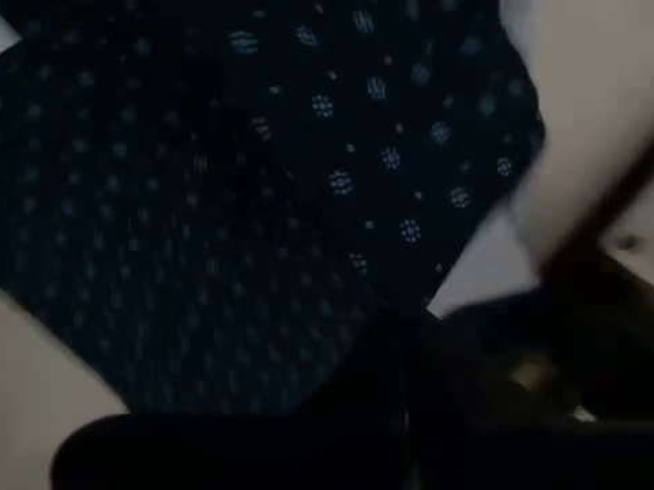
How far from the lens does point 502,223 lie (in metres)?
0.21

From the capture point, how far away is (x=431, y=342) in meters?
0.08

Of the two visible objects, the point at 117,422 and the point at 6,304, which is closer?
the point at 117,422

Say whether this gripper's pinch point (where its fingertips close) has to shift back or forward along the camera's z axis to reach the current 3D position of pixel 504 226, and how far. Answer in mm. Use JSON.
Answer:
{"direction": "forward", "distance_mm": 102}

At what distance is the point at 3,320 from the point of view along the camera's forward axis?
227 millimetres

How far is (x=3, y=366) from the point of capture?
239 mm

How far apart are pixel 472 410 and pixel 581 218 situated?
0.633 ft

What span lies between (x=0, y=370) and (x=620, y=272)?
31.1cm

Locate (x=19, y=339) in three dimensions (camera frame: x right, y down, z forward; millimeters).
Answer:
(-155, 48, 232)

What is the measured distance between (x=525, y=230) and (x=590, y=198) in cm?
3.5

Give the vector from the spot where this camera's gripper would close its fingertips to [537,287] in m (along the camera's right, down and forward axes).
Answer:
(0.092, 0.004, 0.115)

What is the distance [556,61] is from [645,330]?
0.380ft

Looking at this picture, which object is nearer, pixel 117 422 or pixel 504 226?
pixel 117 422

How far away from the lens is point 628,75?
0.18 meters

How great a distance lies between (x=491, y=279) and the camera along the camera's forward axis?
220mm

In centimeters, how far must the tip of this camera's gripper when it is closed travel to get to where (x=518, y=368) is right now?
14.7

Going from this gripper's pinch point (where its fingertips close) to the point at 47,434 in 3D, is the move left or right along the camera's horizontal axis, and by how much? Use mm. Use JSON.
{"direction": "left", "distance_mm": 177}

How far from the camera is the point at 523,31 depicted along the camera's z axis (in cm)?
17.7

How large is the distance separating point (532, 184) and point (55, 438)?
0.969ft

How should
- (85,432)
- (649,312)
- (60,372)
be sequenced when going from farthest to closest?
(60,372) → (649,312) → (85,432)

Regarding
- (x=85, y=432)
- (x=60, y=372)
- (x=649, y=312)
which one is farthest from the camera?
(x=60, y=372)

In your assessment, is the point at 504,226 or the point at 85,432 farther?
the point at 504,226

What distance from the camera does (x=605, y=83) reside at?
0.19 m

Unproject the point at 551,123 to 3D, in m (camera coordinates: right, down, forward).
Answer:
(0.102, -0.055, 0.194)

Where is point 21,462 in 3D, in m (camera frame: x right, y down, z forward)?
(-0.178, 0.127, 0.268)

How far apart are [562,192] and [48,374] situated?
0.923 feet

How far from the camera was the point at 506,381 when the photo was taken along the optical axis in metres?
0.07
